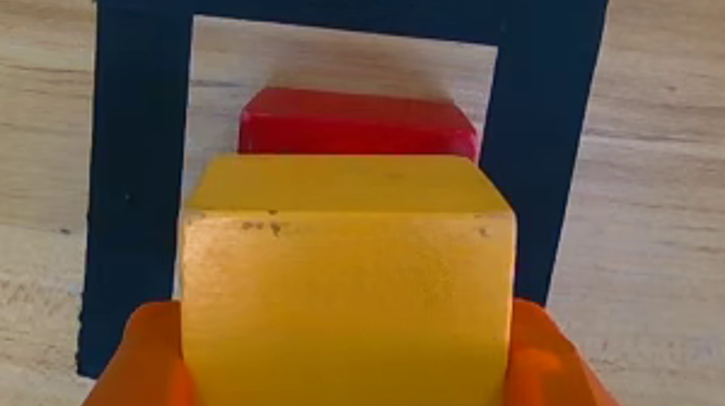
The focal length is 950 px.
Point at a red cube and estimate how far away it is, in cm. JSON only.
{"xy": [354, 124], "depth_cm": 16.9}
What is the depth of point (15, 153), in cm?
20.3
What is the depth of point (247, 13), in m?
0.192
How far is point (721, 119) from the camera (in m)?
0.193
